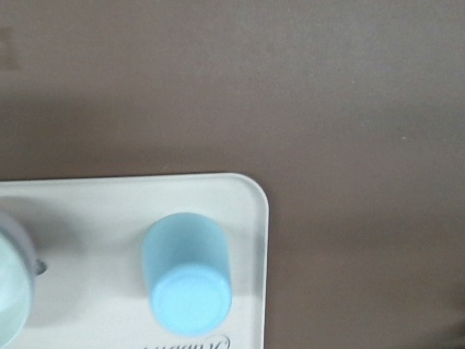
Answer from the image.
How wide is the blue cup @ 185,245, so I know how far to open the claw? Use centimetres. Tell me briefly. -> Roughly 6 centimeters.
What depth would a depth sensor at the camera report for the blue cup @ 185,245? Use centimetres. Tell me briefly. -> About 31 centimeters.
